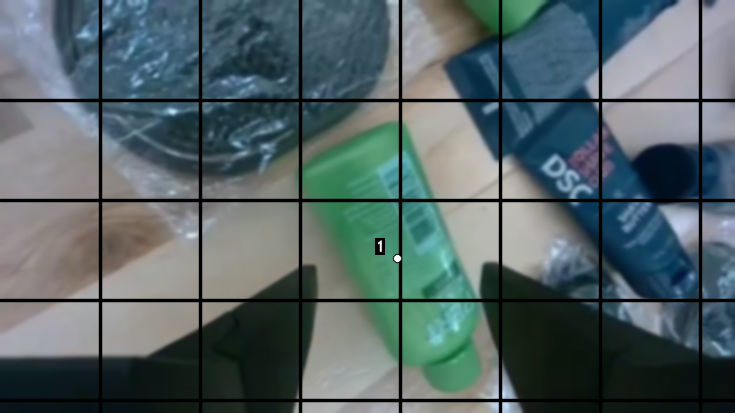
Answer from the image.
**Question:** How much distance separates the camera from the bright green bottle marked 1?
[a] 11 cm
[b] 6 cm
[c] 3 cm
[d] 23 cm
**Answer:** [a]

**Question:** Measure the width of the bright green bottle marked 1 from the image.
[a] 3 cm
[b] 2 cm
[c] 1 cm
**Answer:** [a]

